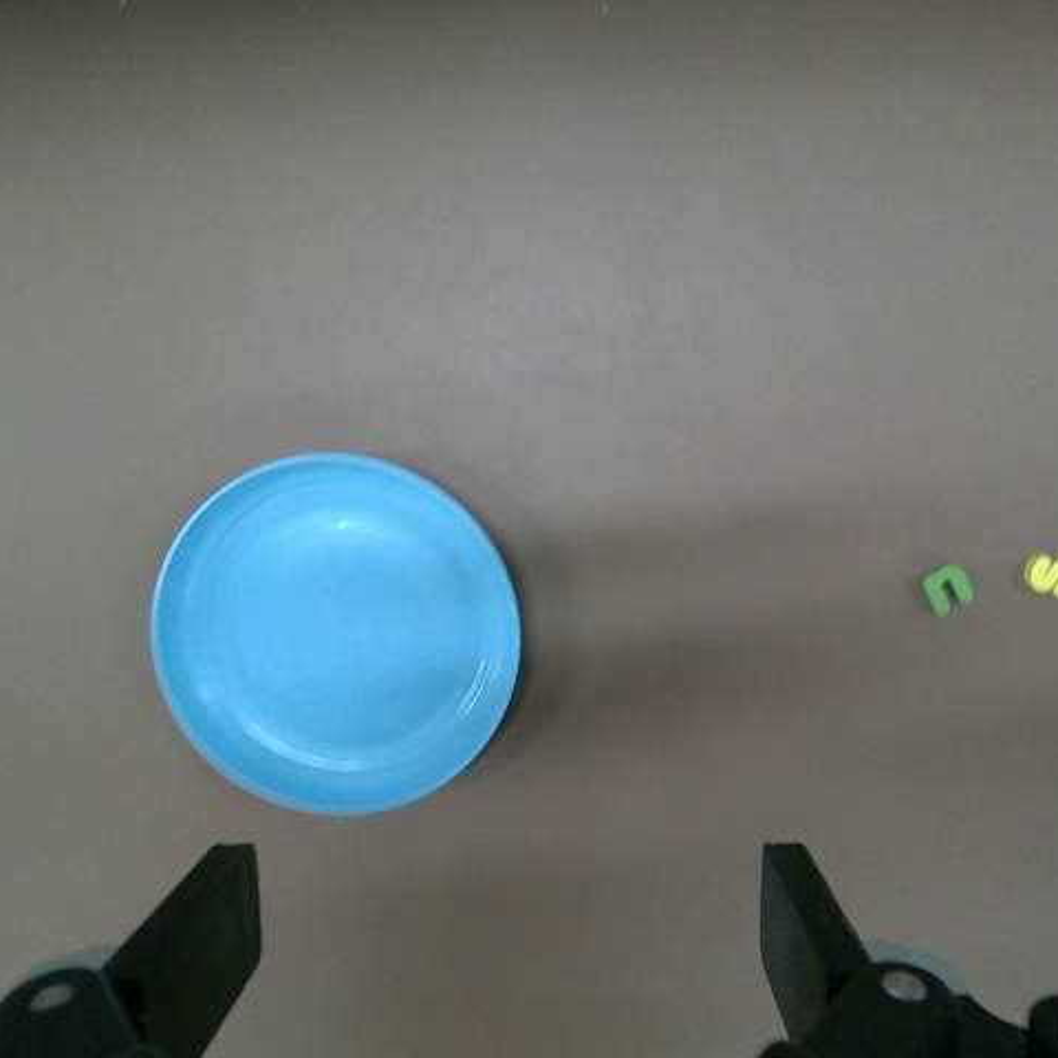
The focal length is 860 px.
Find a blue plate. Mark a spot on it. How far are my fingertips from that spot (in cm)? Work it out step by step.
Where the fingertips would meet: pixel (513, 861), depth ≈ 16.4 cm
Blue plate: pixel (336, 616), depth ≈ 47.3 cm
Ahead = object depth - fingertip depth = 47.3 - 16.4 = 30.9 cm
Right of the fingertips ≈ -11.7 cm
Down from the fingertips ≈ -1.9 cm
Distance = √(ahead² + right² + down²) = √(30.9² + (-11.7)² + (-1.9)²) = 33.1 cm
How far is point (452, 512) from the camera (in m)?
0.450
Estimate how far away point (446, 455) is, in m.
0.469
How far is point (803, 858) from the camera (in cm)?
14.2
